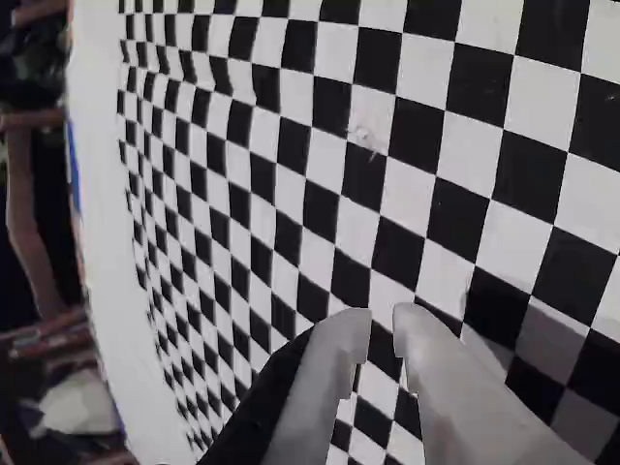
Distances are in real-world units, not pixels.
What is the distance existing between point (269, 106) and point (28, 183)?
0.706 m

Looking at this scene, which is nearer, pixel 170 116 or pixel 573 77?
pixel 573 77

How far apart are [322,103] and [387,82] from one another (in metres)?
0.034

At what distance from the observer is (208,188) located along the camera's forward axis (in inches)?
10.58

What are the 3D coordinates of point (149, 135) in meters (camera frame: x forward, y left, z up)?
(0.322, 0.130, 0.061)

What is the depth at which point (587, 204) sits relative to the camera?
0.118 metres

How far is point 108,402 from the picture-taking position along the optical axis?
118.5 cm

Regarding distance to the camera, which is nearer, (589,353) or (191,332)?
(589,353)

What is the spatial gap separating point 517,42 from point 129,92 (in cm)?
30.4

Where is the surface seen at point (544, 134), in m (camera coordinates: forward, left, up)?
(0.123, -0.049, 0.024)

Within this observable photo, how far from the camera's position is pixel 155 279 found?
0.374m

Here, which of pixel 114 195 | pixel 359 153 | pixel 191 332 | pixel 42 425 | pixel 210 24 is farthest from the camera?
pixel 42 425

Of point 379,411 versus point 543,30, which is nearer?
point 543,30

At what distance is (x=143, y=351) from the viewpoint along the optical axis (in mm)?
457

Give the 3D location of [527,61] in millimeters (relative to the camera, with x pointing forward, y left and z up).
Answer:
(122, -45, 42)

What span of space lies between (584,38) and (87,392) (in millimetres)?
1380

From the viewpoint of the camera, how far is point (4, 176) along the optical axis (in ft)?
2.695

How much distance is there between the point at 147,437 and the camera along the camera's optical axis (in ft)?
1.847

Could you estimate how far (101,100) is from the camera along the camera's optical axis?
40.4cm

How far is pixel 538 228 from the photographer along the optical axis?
0.131m

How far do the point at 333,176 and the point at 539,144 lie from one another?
84mm

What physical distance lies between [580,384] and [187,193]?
235mm

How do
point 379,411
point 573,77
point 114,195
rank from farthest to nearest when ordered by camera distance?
point 114,195, point 379,411, point 573,77
